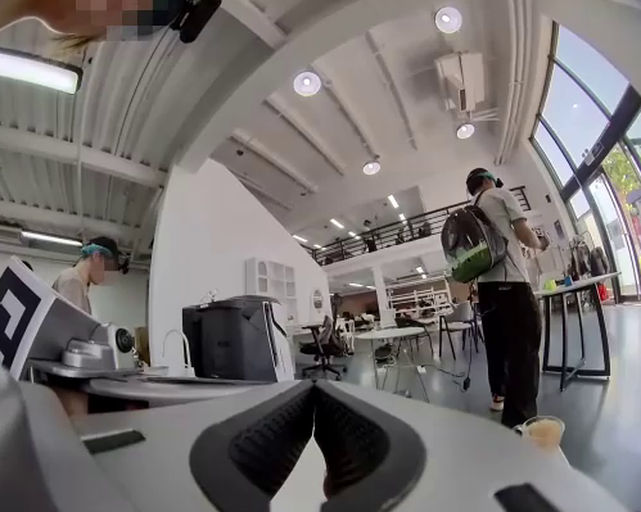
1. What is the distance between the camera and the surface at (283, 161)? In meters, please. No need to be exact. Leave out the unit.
6.26
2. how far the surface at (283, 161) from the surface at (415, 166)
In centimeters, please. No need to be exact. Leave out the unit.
453
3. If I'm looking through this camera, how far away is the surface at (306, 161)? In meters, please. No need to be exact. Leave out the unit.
6.51
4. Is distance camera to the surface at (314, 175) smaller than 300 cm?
no
